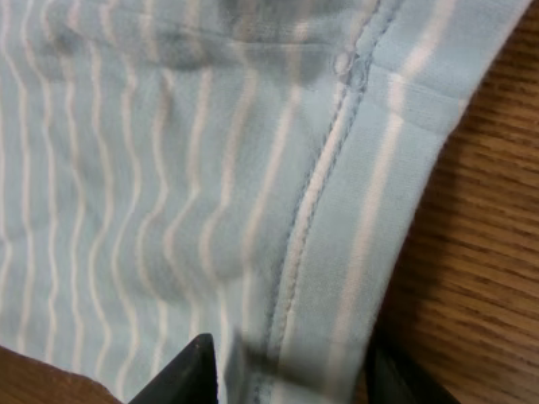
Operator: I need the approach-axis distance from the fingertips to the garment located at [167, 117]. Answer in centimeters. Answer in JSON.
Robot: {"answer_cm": 2.7}
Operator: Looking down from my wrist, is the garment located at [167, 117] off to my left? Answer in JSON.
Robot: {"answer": true}
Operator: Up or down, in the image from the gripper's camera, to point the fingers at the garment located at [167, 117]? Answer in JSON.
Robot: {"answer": "up"}
